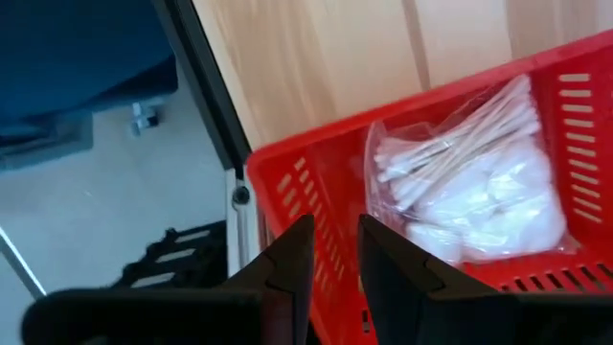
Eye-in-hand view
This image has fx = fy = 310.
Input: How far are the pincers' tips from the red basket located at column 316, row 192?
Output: 57 millimetres
